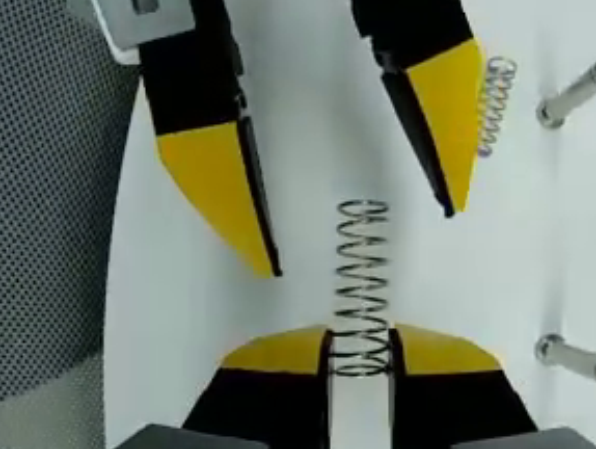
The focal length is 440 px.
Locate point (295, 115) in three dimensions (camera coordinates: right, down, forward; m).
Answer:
(-0.001, -0.054, 0.215)

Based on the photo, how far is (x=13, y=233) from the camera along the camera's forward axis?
20.4cm

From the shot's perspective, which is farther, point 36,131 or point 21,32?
point 36,131

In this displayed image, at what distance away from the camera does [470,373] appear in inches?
3.37

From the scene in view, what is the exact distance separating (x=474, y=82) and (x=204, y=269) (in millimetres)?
155

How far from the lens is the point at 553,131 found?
7.90 inches

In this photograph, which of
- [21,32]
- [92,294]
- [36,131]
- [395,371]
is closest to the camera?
[395,371]

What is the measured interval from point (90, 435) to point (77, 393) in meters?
0.03

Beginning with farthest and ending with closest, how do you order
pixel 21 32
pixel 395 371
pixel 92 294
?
1. pixel 92 294
2. pixel 21 32
3. pixel 395 371

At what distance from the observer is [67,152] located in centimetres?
22.8

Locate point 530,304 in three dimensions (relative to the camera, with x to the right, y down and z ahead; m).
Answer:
(0.112, 0.044, 0.195)

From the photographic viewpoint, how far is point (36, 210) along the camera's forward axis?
215mm

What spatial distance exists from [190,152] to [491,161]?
0.517 feet

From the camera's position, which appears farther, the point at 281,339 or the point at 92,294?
the point at 92,294

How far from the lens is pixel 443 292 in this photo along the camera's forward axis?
200mm

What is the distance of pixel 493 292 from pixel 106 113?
0.24m

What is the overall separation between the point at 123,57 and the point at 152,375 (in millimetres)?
168

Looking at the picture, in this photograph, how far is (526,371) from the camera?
19.2cm

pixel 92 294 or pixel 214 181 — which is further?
pixel 92 294

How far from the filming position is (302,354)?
0.10m

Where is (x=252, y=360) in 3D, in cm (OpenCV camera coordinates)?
(-1.1, 3.1, 9.7)

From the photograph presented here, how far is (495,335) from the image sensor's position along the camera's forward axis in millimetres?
195

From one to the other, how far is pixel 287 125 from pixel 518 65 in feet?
0.42
